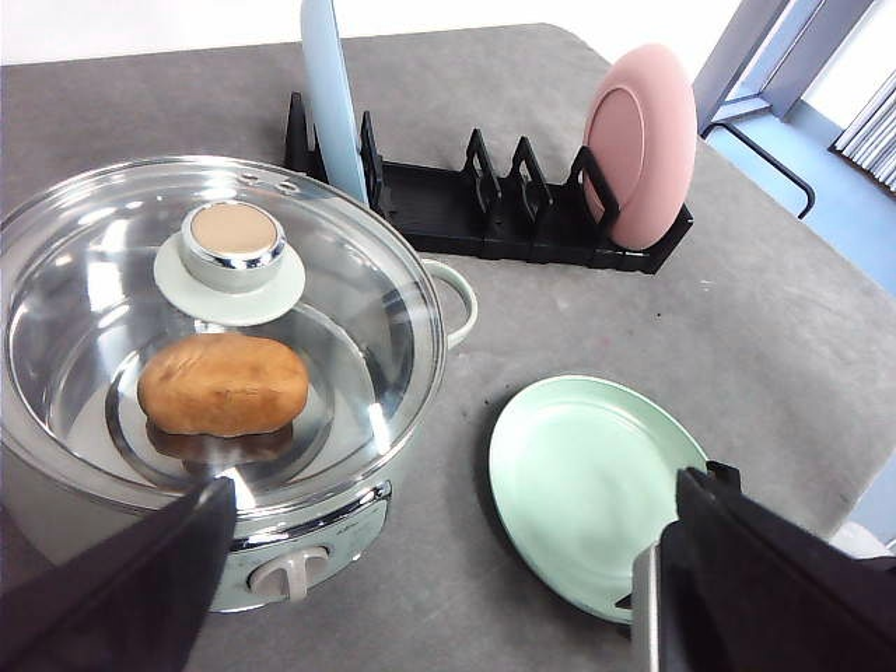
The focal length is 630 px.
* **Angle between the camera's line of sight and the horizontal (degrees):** 47°
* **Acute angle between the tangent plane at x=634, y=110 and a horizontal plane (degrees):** 83°
